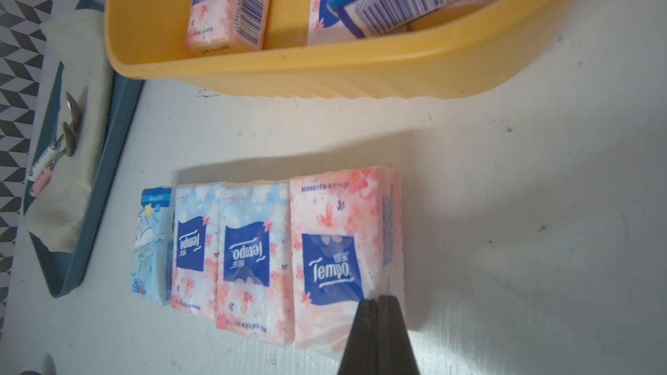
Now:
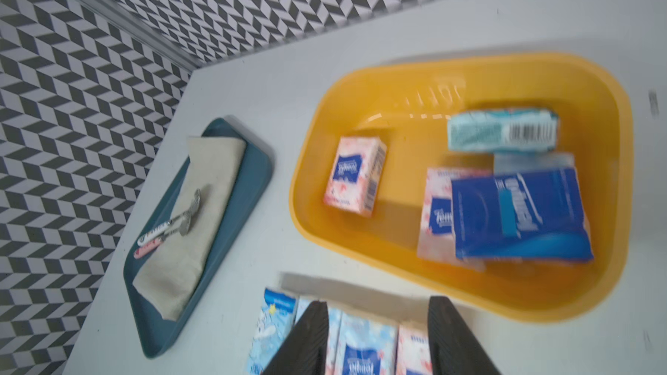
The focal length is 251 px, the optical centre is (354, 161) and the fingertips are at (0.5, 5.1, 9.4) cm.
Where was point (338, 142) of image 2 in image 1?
out of view
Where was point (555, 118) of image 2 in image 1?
out of view
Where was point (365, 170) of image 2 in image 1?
out of view
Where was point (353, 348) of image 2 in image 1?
[236, 228]
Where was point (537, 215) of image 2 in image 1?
out of view
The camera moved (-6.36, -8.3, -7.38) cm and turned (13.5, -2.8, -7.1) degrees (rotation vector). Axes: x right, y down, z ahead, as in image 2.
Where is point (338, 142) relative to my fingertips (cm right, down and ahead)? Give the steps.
Match in image 1: out of view, so can't triangulate
Estimated depth: about 27.7 cm
Right of the camera: about -1.7 cm
Down from the camera: about -1.9 cm
From the fingertips = (right, down, depth) - fingertips = (-1.7, -1.9, 27.7) - (0.5, 5.1, 9.4) = (-2.2, -7.0, 18.3) cm
Between the fingers? no
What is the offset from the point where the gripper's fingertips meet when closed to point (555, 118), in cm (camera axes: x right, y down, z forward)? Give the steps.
Match in image 1: out of view, so can't triangulate
Estimated depth: about 16.6 cm
Right of the camera = (x - centre x) * depth / focal length = (555 - 354) * 16.6 / 251 = 13.3 cm
Down from the camera = (y - centre y) * depth / focal length = (118 - 161) * 16.6 / 251 = -2.8 cm
From the fingertips = (right, down, depth) - fingertips = (13.3, -2.8, 16.6) - (0.5, 5.1, 9.4) = (12.8, -7.9, 7.2) cm
Between the fingers? no
